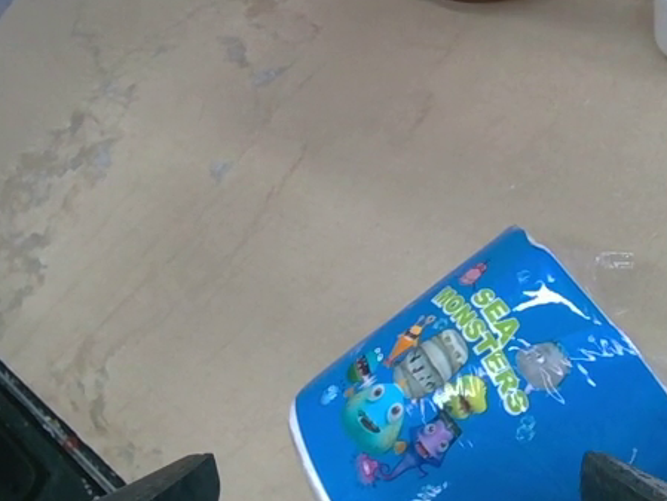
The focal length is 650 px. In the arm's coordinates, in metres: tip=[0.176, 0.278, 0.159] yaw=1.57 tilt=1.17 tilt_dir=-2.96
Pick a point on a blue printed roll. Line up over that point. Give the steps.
Blue printed roll: pixel (496, 428)
Going straight down, the gripper lands at: (452, 481)
Gap right in the picture ≈ 0.014 m
Gap up in the picture ≈ 0.014 m
Picture right, in the arm's axes = (cos(yaw), sin(yaw)) = (cos(1.57), sin(1.57)) = (0.001, 1.000)
Picture up, in the arm's axes = (-sin(yaw), cos(yaw)) = (-1.000, 0.001)
Move = gap right × picture right + gap up × picture up = 0.014 × (0.001, 1.000) + 0.014 × (-1.000, 0.001) = (-0.014, 0.014) m
Target = tip + move = (0.176, 0.278) + (-0.014, 0.014) = (0.162, 0.292) m
Length of the move = √((-0.014)² + 0.014²) = 0.01980 m
Lined up before the move (within 0.02 m)? 0.01980 < 0.02, so yes
